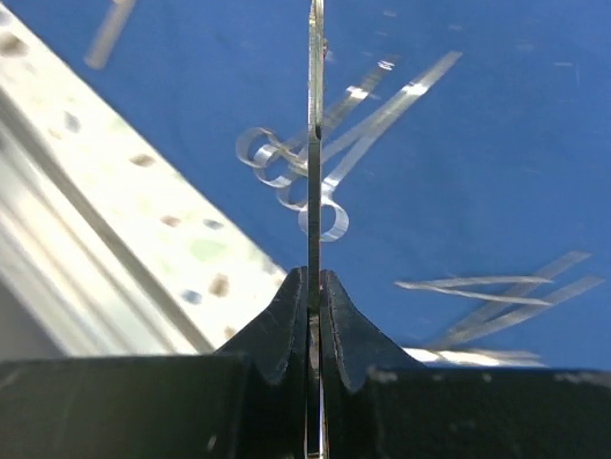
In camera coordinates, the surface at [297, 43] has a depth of 32cm.
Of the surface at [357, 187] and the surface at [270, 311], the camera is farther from the surface at [357, 187].
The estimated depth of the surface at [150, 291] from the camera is 36cm.
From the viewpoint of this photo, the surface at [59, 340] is 38cm away.
